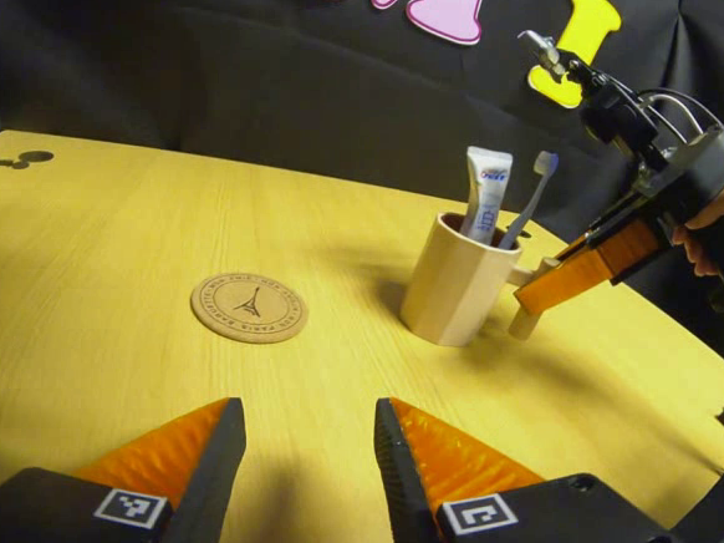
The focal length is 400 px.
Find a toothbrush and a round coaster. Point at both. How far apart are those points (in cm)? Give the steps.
Toothbrush: pixel (504, 245), depth ≈ 31.4 cm
Round coaster: pixel (250, 308), depth ≈ 29.9 cm
Gap in the image plane ≈ 21.7 cm
Depth gap = 31.4 - 29.9 = 1.5 cm
Distance = √(gap in the image plane² + depth gap²) = √(21.7² + 1.5²) = 21.8 cm
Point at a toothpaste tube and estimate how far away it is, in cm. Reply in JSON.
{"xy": [488, 161], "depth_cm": 30.3}
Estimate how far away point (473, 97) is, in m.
0.64
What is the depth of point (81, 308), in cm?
23.6
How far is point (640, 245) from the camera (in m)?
0.21
